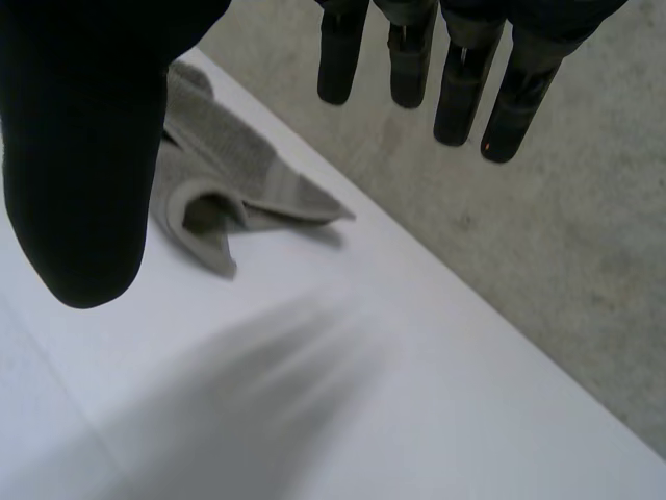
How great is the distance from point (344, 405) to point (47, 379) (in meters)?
0.181

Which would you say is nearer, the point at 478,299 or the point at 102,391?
the point at 102,391

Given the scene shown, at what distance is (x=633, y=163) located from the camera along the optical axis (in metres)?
0.508

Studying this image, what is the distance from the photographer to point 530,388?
1.561 ft

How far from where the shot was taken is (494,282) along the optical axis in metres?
0.614

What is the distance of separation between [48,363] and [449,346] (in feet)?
1.178

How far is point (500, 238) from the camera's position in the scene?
0.601m

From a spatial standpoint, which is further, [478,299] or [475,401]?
[478,299]

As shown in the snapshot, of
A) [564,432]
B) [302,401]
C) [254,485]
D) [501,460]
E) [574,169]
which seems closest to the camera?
[254,485]

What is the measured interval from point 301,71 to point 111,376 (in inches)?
24.69

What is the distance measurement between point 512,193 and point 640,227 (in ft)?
0.520

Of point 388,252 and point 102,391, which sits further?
point 388,252

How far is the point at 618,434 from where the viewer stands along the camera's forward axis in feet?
1.709

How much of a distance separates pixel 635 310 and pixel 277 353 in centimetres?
49.9

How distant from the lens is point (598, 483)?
404 millimetres

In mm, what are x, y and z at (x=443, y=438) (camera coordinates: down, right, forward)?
(149, 89, 318)

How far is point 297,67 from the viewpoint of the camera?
2.370 feet

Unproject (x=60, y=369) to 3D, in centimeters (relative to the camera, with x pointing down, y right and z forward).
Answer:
(6.6, -14.5, 22.0)

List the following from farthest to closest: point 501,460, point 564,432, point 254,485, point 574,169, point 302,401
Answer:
point 574,169 → point 564,432 → point 501,460 → point 302,401 → point 254,485

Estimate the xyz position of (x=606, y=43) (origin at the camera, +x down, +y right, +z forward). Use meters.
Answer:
(-0.251, 0.342, 0.502)

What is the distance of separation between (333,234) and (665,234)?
413mm

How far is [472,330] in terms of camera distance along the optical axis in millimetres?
509

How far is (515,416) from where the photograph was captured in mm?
408
